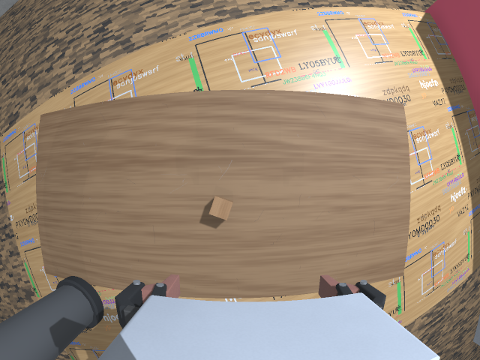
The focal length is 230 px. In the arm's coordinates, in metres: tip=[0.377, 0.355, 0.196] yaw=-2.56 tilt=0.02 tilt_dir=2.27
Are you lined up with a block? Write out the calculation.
Block: at (220, 207)
Spot straight below the gripper: (244, 239)
Error right in the image ≈ -0.028 m
Error up in the image ≈ 0.043 m
Image right, in the arm's axes = (cos(yaw), sin(yaw)) = (cos(-2.56), sin(-2.56)) = (-0.836, -0.549)
Image up, in the arm's axes = (-sin(yaw), cos(yaw)) = (0.549, -0.836)
Move = error right · image right + error up · image up = -0.028 · (-0.836, -0.549) + 0.043 · (0.549, -0.836) = (0.047, -0.021) m
New position = tip + move = (0.377, 0.355) + (0.047, -0.021) = (0.424, 0.334) m
Distance to move = √(0.047² + (-0.021)²) = 0.051 m
Lined up (within 0.02 m)? 0.051 ≥ 0.02, so no
